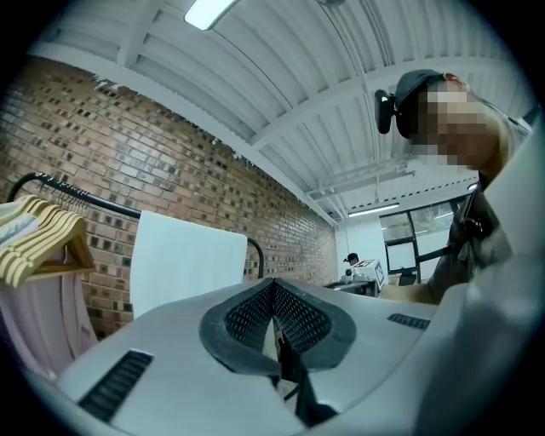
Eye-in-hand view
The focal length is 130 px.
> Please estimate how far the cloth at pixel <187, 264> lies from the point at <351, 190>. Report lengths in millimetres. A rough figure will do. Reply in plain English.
Roughly 2629 mm.
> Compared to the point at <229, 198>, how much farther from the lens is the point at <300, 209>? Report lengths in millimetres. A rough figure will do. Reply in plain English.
Around 1040 mm, I think.
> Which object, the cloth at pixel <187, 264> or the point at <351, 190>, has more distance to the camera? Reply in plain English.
the point at <351, 190>
